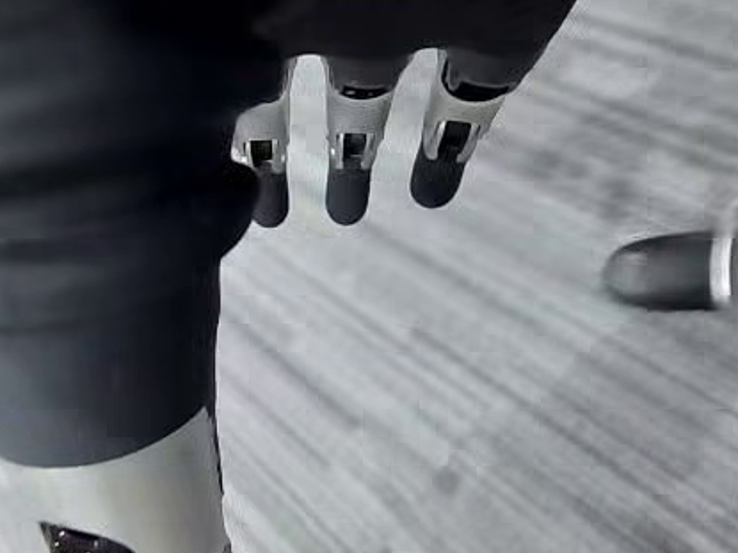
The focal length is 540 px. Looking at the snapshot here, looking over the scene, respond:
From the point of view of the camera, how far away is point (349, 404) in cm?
65.2

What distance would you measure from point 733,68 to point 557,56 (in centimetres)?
15.7

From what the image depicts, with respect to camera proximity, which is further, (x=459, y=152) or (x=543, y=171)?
(x=543, y=171)

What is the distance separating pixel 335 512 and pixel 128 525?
2.087 feet

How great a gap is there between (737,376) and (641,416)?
8.2 cm

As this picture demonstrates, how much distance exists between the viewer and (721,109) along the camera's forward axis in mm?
574

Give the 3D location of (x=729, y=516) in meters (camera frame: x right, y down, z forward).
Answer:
(0.313, 0.211, 0.496)

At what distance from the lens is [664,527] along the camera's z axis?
0.51 metres

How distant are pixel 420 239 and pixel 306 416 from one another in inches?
10.34

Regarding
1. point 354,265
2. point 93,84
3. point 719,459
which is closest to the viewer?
point 93,84

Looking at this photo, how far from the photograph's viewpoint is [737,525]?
0.49 m

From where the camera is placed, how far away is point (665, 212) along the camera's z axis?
1.869ft

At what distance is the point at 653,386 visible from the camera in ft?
1.77

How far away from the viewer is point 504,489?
1.853ft

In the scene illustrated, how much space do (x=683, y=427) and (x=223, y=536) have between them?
1.825 feet

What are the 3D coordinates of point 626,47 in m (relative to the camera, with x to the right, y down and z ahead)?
(0.254, -0.227, 0.618)

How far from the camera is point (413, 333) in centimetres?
63.6

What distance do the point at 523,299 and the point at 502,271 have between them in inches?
1.51

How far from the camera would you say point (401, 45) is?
0.268 ft

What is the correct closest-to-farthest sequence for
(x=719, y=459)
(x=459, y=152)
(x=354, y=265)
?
(x=459, y=152) < (x=719, y=459) < (x=354, y=265)

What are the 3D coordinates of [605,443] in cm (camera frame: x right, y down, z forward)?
(22.6, 16.3, 54.2)

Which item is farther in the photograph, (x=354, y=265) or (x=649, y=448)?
(x=354, y=265)

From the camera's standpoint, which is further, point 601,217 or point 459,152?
point 601,217
